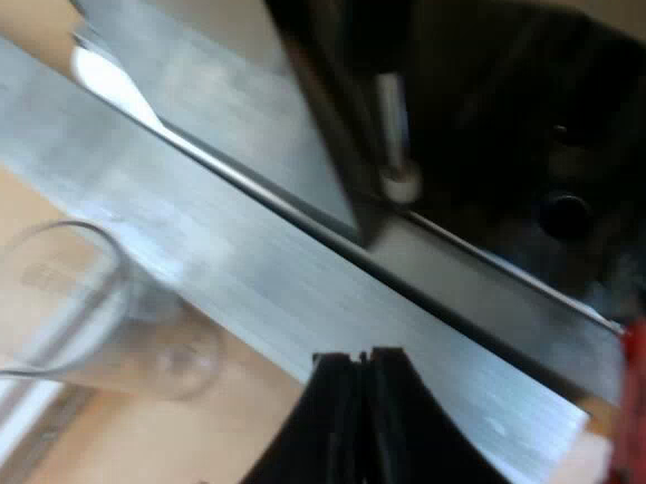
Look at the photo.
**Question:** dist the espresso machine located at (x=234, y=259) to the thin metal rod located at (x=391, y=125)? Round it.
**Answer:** 11 centimeters.

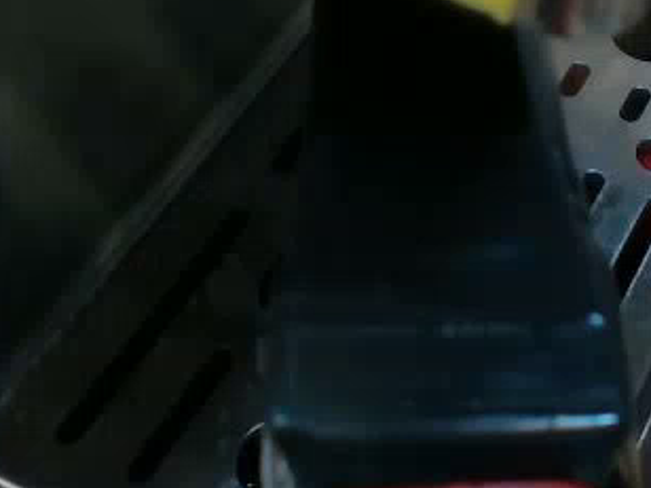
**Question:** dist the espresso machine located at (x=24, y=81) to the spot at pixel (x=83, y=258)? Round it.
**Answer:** 5 centimeters.

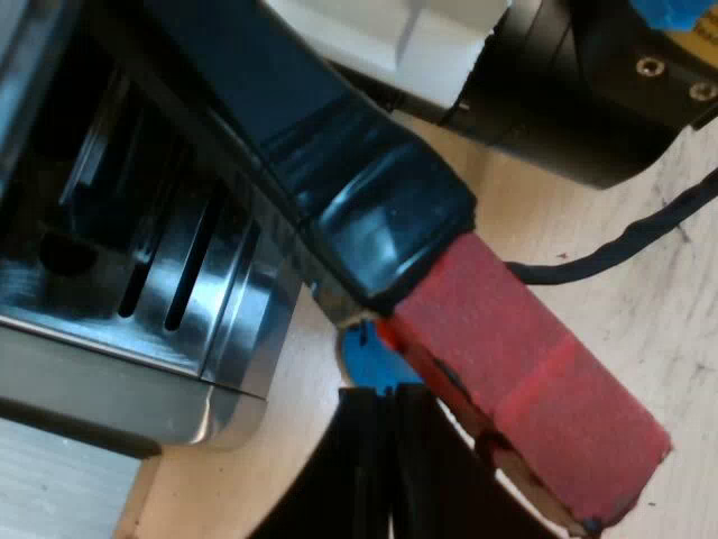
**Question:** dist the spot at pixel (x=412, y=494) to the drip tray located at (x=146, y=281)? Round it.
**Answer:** 17 centimeters.

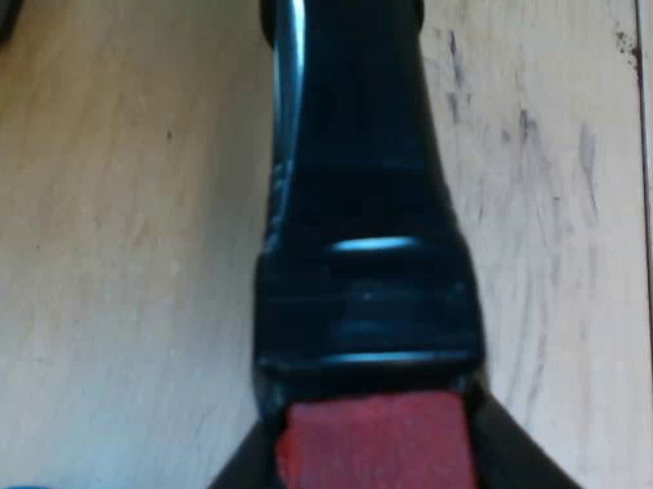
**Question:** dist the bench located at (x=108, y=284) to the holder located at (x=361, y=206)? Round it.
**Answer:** 19 centimeters.

